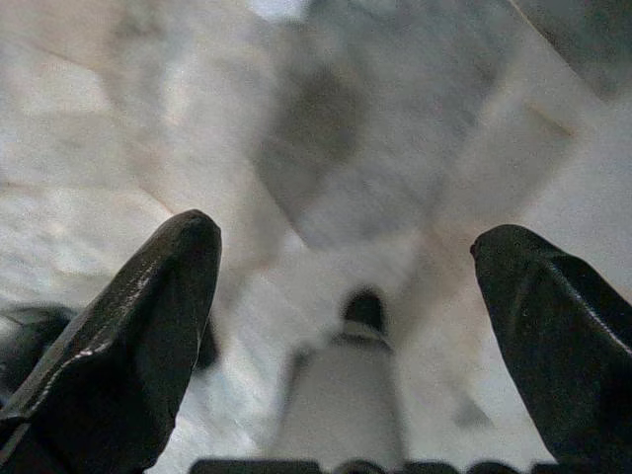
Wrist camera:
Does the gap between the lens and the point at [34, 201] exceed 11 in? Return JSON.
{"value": true}

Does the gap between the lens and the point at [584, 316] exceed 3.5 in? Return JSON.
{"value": false}

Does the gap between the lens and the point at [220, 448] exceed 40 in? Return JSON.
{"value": false}

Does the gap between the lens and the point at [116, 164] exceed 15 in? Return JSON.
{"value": true}

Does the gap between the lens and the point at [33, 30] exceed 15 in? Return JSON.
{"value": true}

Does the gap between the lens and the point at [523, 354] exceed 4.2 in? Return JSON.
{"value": false}

